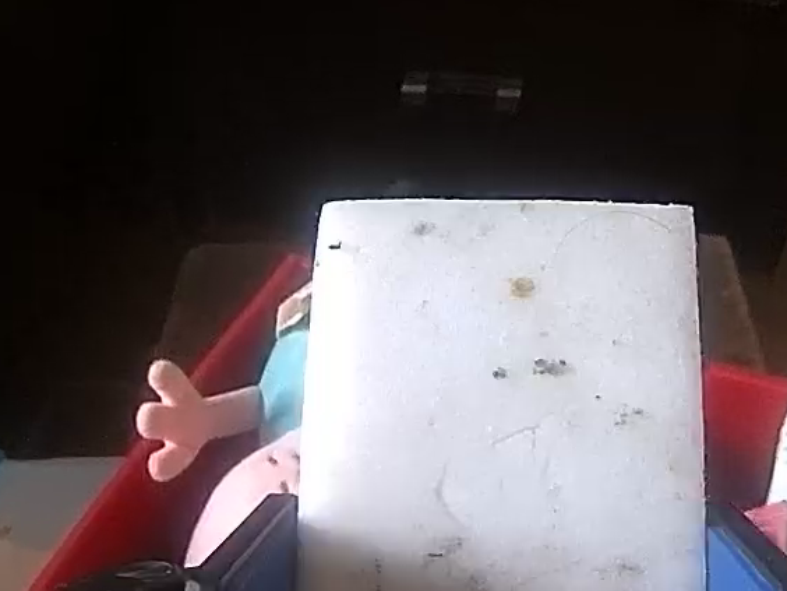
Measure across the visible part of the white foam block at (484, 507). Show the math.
True size ≈ 5.4 cm
Endpoints: (297, 507), (703, 507)
Size in pixels = 703 − 297 = 406 px
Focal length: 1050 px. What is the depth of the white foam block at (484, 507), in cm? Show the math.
Distance = focal length × true size ÷ size in pixels = 1050 × 5.4 ÷ 406 = 14.0 cm
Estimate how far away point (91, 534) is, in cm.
29.0
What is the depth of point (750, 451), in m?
0.334
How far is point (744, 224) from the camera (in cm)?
82.3
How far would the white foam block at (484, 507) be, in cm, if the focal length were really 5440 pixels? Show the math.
Distance = focal length × true size ÷ size in pixels = 5440 × 5.4 ÷ 406 = 72.4 cm
